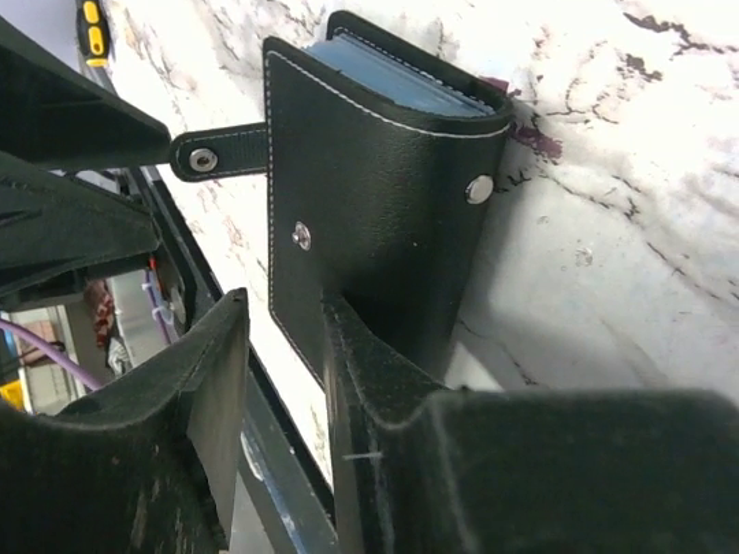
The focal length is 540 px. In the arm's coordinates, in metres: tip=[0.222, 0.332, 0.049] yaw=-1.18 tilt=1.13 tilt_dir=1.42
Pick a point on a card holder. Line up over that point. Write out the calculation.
Card holder: at (381, 183)
Spot straight below the gripper: (390, 270)
Offset right in the picture ≈ 0.027 m
Offset up in the picture ≈ 0.040 m
Picture right, in the arm's axes = (cos(yaw), sin(yaw)) = (cos(-1.18), sin(-1.18)) = (0.381, -0.925)
Picture up, in the arm's axes = (-sin(yaw), cos(yaw)) = (0.925, 0.381)
Move = offset right × picture right + offset up × picture up = 0.027 × (0.381, -0.925) + 0.040 × (0.925, 0.381) = (0.047, -0.010) m
Target = tip + move = (0.222, 0.332) + (0.047, -0.010) = (0.269, 0.322) m
Distance to move = √(0.047² + (-0.010)²) = 0.048 m
Lined up before moving (within 0.02 m)? 0.048 ≥ 0.02, so no
